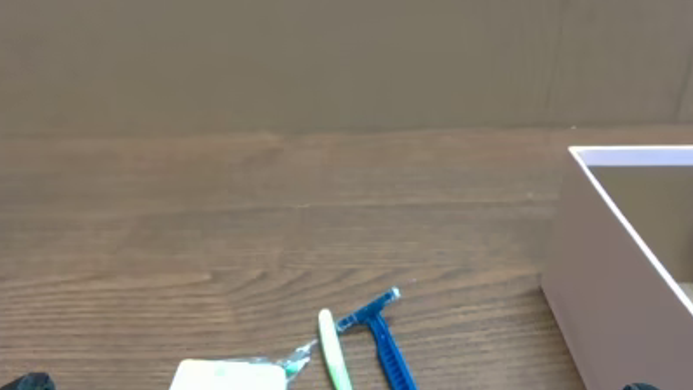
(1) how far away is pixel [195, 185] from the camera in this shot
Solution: Around 0.51 m.
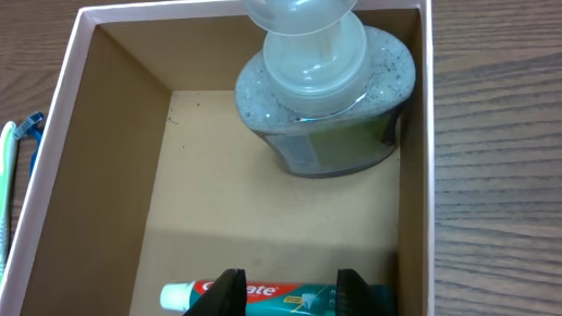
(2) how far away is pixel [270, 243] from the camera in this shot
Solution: Around 0.24 m.
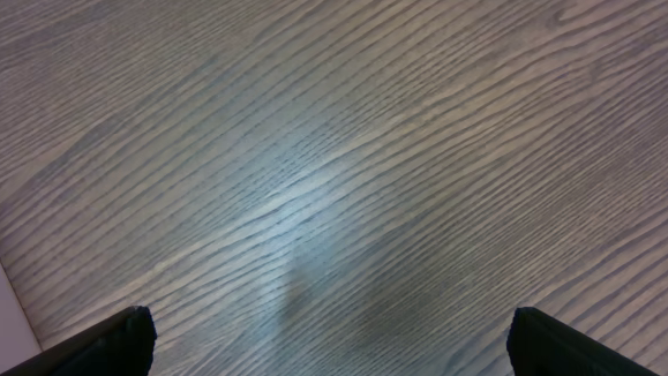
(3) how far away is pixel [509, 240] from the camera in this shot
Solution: Around 0.27 m.
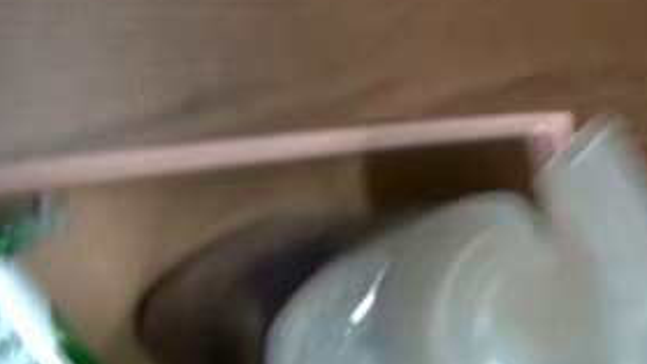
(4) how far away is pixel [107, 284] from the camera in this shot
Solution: Around 0.23 m.
